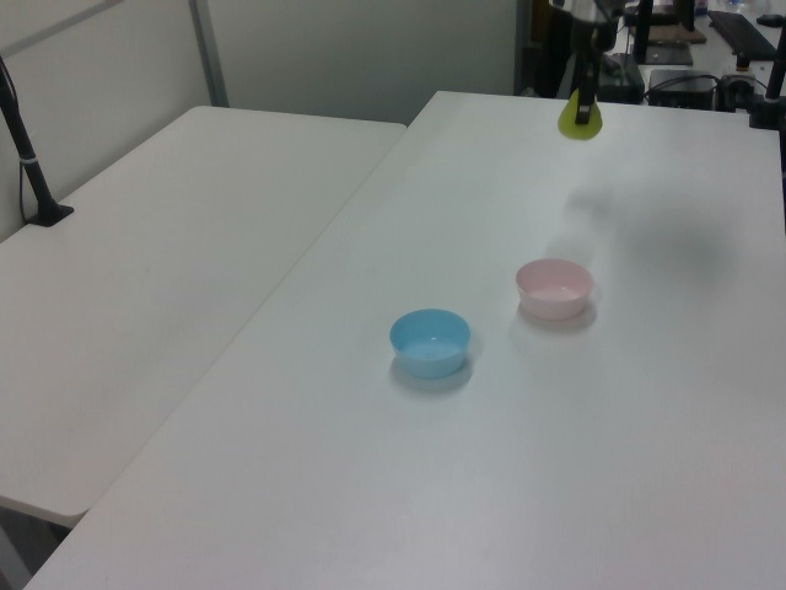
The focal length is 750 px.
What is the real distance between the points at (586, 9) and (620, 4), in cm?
13.4
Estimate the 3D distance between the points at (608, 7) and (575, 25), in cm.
15.1
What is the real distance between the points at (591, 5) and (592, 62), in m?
0.10
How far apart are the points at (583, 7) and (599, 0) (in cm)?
12.2
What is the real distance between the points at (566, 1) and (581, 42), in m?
0.07
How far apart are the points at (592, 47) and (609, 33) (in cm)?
3.4
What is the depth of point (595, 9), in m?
1.21
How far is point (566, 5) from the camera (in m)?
1.25
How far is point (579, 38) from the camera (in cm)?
125.1
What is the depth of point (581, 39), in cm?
124.8
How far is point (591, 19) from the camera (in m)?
1.22
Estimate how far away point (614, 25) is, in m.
1.25
